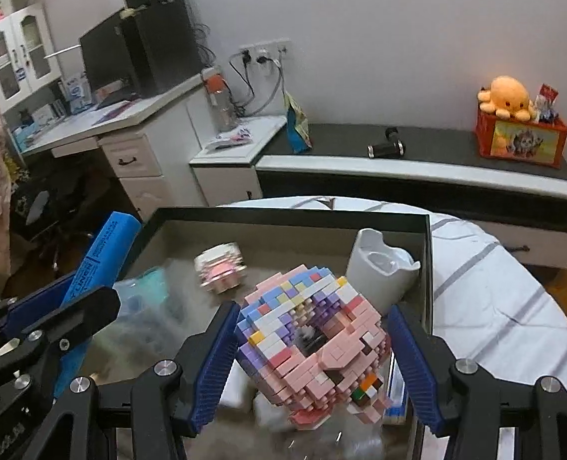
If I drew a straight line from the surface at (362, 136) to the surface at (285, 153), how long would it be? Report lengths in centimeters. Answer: 29.9 centimeters
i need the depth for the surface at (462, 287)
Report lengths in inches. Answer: 9.0 inches
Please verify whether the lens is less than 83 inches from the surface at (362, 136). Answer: yep
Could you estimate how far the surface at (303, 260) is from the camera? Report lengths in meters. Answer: 0.291 meters
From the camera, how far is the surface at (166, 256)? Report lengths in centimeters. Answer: 33.9 centimeters
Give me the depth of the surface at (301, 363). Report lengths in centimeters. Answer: 8.8 centimeters
